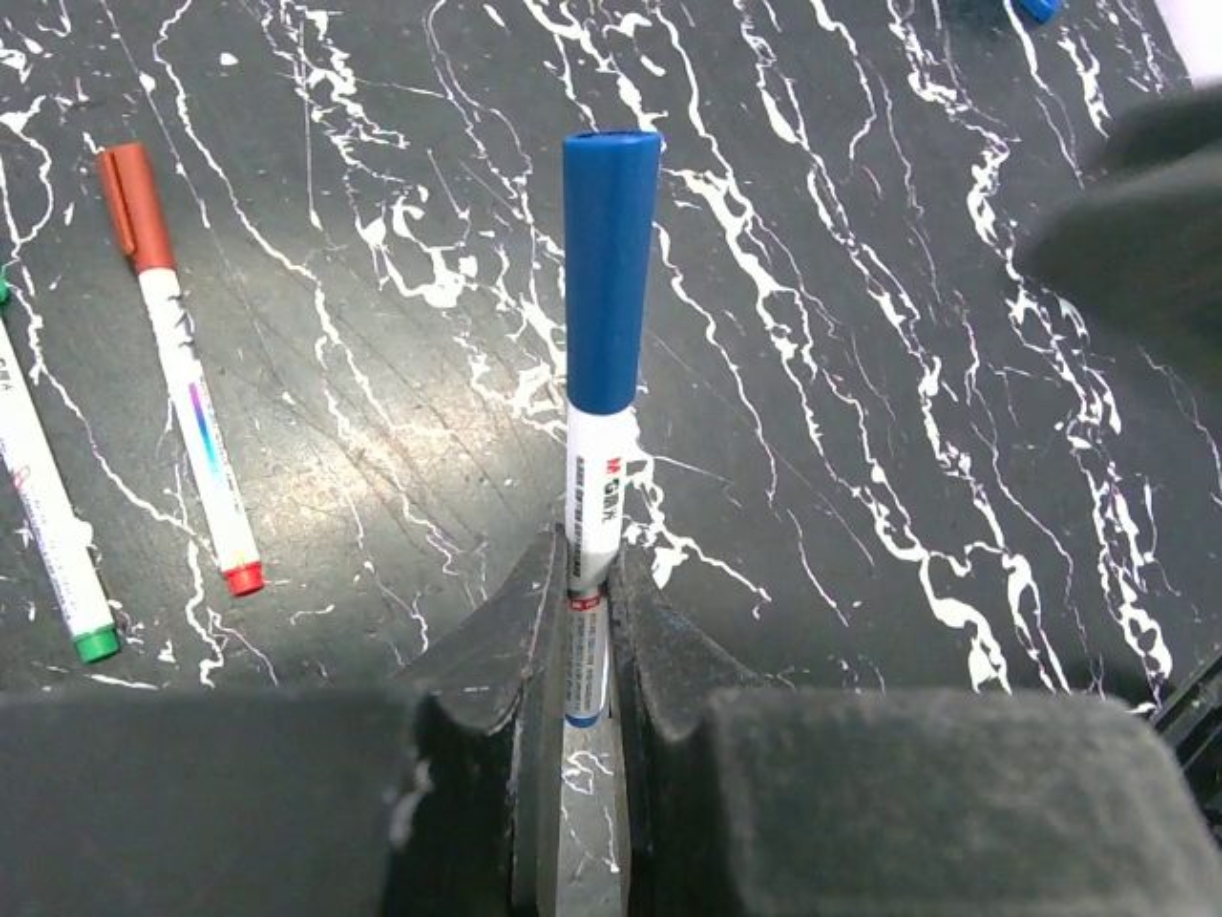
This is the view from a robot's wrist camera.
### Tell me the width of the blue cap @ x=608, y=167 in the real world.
0.011 metres or so.

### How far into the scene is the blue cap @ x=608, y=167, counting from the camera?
0.089 metres or so.

